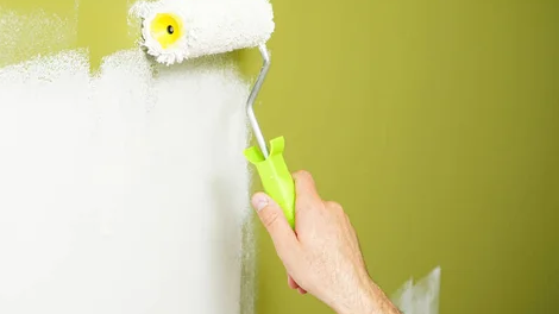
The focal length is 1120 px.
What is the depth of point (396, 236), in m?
1.473
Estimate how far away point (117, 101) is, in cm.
110.1
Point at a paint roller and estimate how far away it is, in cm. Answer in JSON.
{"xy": [220, 37], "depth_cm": 108.2}
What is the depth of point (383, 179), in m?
1.432
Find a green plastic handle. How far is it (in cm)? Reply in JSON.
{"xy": [275, 175], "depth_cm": 113.7}
